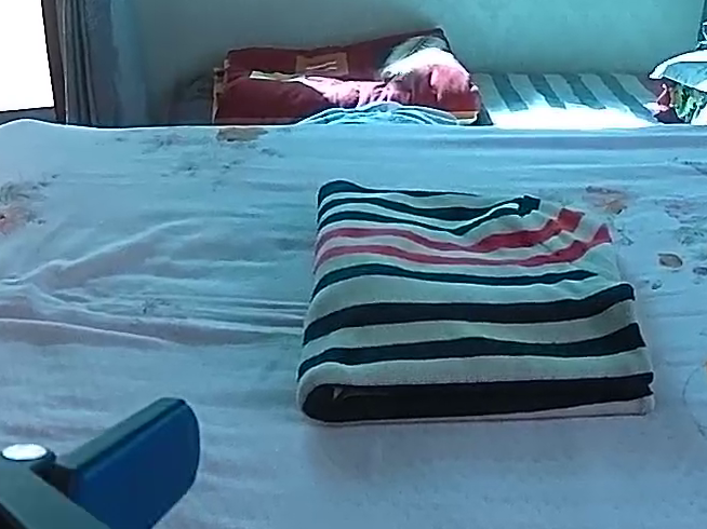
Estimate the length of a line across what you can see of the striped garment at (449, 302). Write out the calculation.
Physical size ~ 21.7 cm
Edge pixels: (308, 302), (635, 302)
Size in the image = 635 - 308 = 327 px
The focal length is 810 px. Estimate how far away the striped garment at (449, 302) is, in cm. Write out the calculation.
Distance from the camera = focal length * physical size / size in the image = 810 * 21.7 / 327 = 53.8 cm
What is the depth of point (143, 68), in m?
2.148
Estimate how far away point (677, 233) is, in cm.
72.6
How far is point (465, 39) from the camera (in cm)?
227.8
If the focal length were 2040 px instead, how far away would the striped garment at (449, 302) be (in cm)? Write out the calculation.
Distance from the camera = focal length * physical size / size in the image = 2040 * 21.7 / 327 = 135.4 cm
